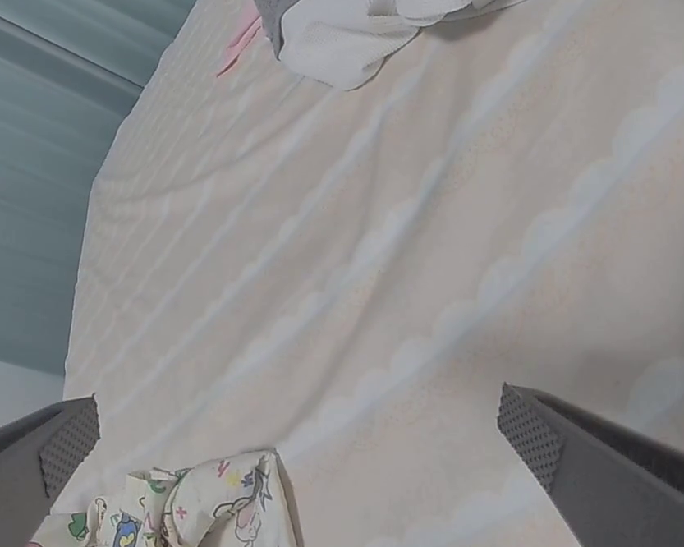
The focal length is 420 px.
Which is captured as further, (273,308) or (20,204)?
(20,204)

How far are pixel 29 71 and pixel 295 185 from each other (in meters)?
1.37

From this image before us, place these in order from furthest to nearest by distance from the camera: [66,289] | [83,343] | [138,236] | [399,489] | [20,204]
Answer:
1. [66,289]
2. [20,204]
3. [83,343]
4. [138,236]
5. [399,489]

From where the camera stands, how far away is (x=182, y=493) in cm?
25.4

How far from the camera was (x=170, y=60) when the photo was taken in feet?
3.07

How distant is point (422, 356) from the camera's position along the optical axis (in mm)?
211

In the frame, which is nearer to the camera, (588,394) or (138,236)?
(588,394)

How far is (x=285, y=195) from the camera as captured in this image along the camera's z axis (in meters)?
0.35

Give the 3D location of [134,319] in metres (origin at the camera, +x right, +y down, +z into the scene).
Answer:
(-0.275, 0.068, 0.533)

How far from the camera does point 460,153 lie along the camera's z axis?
0.22 meters

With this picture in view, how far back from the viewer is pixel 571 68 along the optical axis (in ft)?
0.59

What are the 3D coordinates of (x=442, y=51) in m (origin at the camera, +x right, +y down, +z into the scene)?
(0.069, -0.141, 0.250)

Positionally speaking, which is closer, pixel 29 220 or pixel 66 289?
pixel 29 220

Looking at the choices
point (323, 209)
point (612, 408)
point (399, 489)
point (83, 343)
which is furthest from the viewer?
point (83, 343)

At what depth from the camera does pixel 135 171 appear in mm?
791

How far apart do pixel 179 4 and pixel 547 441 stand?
1.51 meters

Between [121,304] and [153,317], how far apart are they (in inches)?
6.25

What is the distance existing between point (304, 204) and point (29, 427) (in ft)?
0.89

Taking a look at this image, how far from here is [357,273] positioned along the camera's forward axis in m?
0.26

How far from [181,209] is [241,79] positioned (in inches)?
7.47

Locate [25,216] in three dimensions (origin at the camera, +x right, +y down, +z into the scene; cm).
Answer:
(-126.5, -18.5, 141.9)

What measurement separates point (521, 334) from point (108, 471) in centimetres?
50.4

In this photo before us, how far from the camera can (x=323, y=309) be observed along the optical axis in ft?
0.90
